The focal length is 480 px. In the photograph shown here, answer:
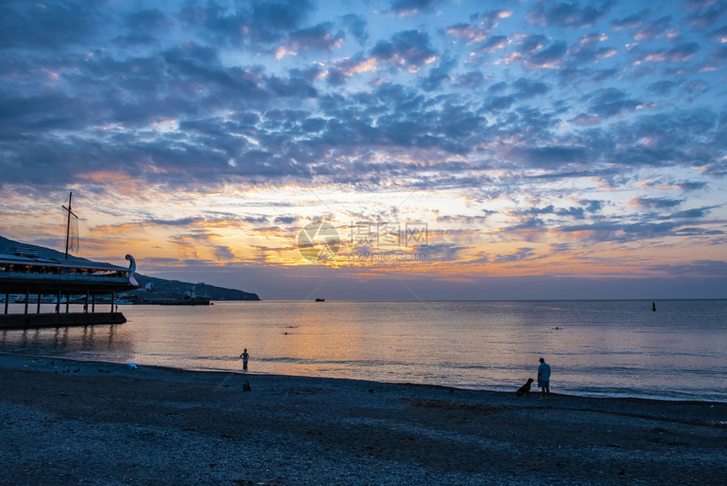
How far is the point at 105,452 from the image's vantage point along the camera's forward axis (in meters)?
12.0

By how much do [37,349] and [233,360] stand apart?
20.3 meters

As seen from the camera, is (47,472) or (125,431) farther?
(125,431)

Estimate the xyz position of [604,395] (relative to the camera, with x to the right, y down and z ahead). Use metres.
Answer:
(14.29, 9.03, 28.36)

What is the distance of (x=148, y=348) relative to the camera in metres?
53.8

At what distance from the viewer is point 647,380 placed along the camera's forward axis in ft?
112

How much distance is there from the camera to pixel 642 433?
16375 mm

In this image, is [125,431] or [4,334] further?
[4,334]

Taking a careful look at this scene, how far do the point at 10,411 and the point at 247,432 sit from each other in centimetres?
831

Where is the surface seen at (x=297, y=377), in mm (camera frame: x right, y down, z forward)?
(-4507, 9099, 32531)

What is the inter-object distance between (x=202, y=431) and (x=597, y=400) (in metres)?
20.3

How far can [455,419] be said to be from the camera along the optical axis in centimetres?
1806

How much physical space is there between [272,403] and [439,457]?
9.94 m

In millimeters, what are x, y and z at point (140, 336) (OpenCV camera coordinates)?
(-32753, 13735, 70438)

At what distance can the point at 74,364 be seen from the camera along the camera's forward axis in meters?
33.9

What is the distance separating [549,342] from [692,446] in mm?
52377

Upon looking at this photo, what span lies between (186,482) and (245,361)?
86.9 ft

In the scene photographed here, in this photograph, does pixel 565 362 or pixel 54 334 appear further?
pixel 54 334

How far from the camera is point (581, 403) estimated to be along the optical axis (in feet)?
78.5

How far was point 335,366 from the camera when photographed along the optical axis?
137ft

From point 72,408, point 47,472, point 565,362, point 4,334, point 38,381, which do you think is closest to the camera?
point 47,472

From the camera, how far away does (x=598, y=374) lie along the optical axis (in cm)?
3678

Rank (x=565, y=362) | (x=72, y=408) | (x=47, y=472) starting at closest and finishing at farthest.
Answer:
(x=47, y=472), (x=72, y=408), (x=565, y=362)
